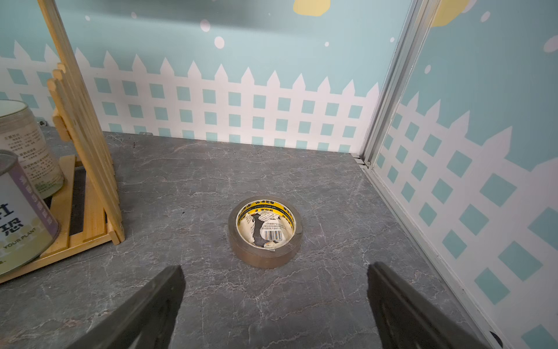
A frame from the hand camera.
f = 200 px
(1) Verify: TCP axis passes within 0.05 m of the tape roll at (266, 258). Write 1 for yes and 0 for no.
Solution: 0
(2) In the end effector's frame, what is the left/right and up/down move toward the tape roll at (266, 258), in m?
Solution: 0.011 m to the left, 0.098 m down
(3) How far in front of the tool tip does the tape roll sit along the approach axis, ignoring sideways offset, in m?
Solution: around 0.095 m
